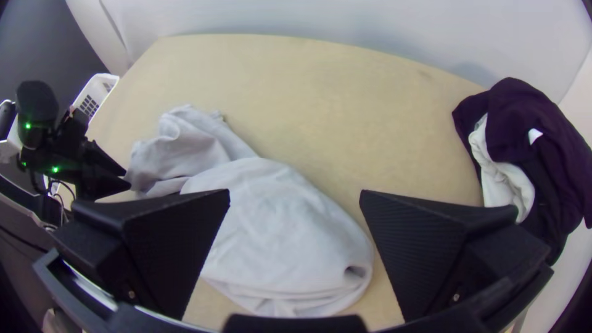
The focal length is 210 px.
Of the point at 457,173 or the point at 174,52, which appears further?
the point at 174,52

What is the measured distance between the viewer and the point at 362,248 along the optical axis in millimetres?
213

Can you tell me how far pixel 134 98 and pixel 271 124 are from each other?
432 millimetres

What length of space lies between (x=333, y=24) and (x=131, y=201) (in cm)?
53.0

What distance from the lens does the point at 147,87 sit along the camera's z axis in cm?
46.7

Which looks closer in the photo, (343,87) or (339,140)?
(339,140)

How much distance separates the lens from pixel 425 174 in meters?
0.278

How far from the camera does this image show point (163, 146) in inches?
9.68

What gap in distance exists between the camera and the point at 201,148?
0.884 feet

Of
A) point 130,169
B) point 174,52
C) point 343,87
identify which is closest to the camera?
point 130,169

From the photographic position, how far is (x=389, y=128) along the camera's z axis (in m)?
0.326

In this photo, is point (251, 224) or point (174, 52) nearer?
point (251, 224)

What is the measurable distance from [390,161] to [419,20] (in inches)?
13.49

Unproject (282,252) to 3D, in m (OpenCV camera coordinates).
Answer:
(-0.014, 0.109, 0.188)

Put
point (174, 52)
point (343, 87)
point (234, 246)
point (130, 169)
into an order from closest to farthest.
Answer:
point (234, 246)
point (130, 169)
point (343, 87)
point (174, 52)

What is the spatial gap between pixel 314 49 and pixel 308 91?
139 mm

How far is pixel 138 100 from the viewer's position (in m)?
0.445

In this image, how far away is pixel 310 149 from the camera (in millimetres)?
321

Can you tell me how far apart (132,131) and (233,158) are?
32.4 centimetres

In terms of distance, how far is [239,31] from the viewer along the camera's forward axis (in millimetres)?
554

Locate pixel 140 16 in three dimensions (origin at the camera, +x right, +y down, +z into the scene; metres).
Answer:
(-0.627, -0.502, 0.561)

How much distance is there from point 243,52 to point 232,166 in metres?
0.338

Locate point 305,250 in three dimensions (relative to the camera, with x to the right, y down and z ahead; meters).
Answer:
(0.009, 0.106, 0.187)
